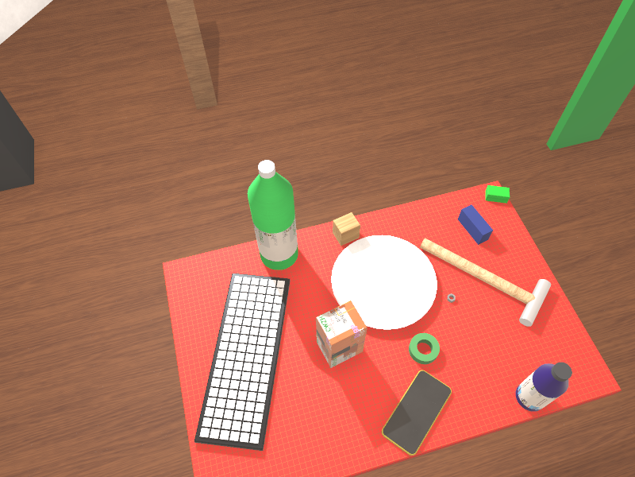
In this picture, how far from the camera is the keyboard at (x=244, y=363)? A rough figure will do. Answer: Estimated at 1.1 m.
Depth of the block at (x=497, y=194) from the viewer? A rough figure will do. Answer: I'd say 1.3 m.
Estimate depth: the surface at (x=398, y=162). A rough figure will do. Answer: It's about 2.5 m away.
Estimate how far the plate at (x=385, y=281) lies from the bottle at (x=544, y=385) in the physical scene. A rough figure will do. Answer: I get 0.4 m.
